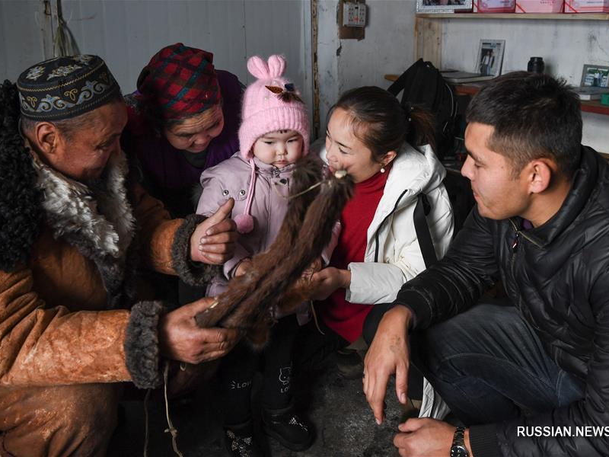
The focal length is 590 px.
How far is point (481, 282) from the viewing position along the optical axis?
1987mm

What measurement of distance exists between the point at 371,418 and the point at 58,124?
1612mm

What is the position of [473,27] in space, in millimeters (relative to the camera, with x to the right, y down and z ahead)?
(1314, -1555, 4551)

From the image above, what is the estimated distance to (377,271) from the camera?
2.17m

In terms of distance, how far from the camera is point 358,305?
2387 mm

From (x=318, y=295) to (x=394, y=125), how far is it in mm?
664

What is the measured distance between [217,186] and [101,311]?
27.0 inches

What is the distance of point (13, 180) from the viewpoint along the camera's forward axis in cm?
151

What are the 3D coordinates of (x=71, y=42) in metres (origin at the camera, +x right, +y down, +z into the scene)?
(-1.39, -1.11, 3.54)

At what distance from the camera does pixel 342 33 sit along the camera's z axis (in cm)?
442

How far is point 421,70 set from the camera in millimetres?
4025

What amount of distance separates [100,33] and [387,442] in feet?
9.52

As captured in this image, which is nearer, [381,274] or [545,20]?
[381,274]

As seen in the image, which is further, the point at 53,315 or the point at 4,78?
the point at 4,78

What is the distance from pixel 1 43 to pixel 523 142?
120 inches

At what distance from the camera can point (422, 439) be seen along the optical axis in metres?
1.59

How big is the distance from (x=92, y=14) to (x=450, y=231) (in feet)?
8.50

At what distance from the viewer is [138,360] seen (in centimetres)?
155

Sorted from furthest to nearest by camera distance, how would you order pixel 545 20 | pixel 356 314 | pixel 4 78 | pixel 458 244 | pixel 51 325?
pixel 545 20 > pixel 4 78 > pixel 356 314 > pixel 458 244 > pixel 51 325

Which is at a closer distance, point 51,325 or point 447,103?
point 51,325

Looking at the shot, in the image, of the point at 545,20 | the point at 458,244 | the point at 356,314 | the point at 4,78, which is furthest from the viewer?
the point at 545,20

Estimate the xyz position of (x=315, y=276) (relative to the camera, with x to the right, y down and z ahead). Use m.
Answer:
(0.04, 0.17, 2.05)

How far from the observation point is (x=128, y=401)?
8.25ft
